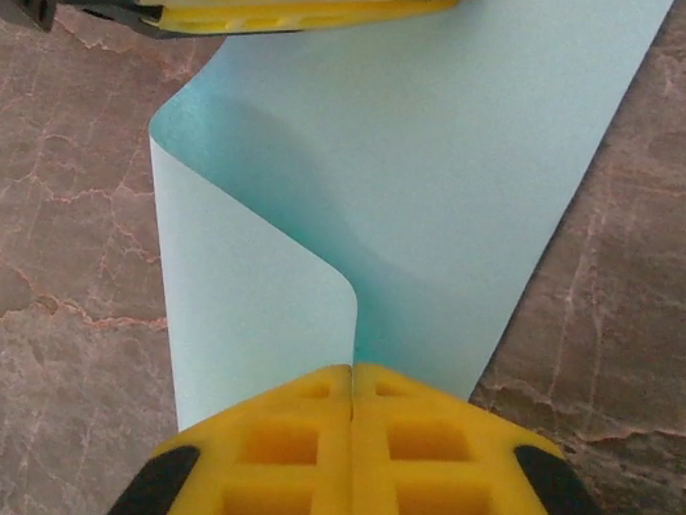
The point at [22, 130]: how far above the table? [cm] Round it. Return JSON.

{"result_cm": 0}

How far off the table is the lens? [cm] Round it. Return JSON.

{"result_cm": 10}

